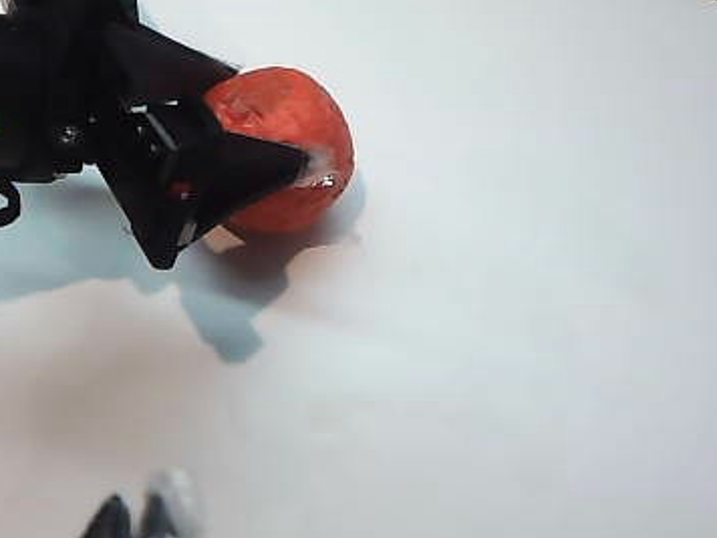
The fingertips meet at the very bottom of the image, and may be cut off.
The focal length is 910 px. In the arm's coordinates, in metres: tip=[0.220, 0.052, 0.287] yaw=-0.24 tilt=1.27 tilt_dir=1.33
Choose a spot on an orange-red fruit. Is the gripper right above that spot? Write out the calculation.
Orange-red fruit: at (274, 103)
Where the gripper would land: below the image
Offset right in the image ~ 0.026 m
Offset up in the image ~ 0.235 m
Image right, in the arm's axes = (cos(yaw), sin(yaw)) = (cos(-0.24), sin(-0.24)) = (0.971, -0.238)
Image up, in the arm's axes = (-sin(yaw), cos(yaw)) = (0.238, 0.971)
Move = offset right * image right + offset up * image up = 0.026 * (0.971, -0.238) + 0.235 * (0.238, 0.971) = (0.081, 0.222) m
Goal = tip + move = (0.220, 0.052) + (0.081, 0.222) = (0.301, 0.274) m
Length of the move = sqrt(0.081**2 + 0.222**2) = 0.236 m
Lined up (within 0.02 m)? 0.236 >= 0.02, so no
